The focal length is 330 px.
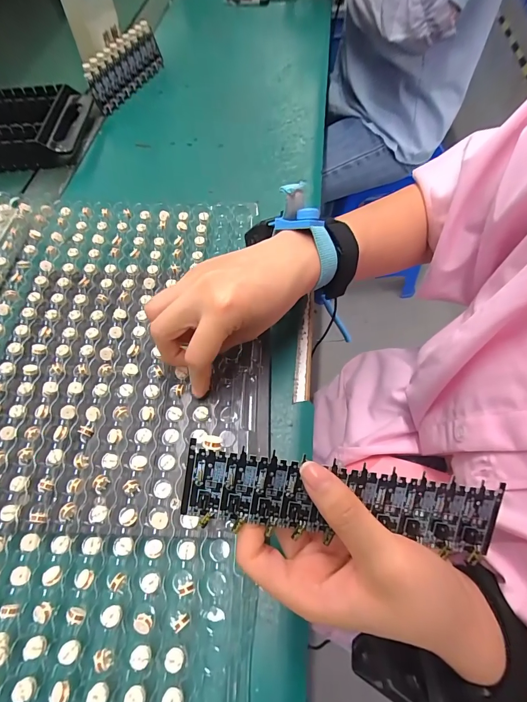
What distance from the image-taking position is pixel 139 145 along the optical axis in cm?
45.5

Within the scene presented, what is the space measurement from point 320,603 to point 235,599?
0.221ft

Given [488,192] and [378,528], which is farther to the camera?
[488,192]

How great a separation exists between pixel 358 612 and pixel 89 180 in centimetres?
52.5

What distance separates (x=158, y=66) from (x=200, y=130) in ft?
0.62

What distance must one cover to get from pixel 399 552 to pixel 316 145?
46.0cm

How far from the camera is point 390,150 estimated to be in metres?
0.80

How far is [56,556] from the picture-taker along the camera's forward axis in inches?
7.76

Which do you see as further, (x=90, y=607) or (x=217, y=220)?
(x=217, y=220)

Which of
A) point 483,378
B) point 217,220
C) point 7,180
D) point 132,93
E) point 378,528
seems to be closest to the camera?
point 378,528

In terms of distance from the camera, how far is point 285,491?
17.0 centimetres

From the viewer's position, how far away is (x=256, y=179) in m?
0.42

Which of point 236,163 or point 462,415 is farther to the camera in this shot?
point 236,163

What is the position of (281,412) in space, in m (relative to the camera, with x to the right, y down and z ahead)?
(0.014, 0.050, 0.266)

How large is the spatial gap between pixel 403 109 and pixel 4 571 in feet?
3.31

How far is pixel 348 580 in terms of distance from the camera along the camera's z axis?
0.15 meters

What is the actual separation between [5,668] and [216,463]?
0.17 m

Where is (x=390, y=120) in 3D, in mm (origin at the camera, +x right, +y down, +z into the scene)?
(282, -513, 797)

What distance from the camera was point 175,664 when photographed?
173mm

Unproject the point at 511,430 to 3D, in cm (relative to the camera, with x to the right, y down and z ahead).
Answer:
(15.0, 4.9, 20.8)

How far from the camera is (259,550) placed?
168 millimetres

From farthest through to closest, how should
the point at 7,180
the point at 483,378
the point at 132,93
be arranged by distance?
the point at 132,93
the point at 7,180
the point at 483,378

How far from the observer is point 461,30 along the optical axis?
66.0 centimetres
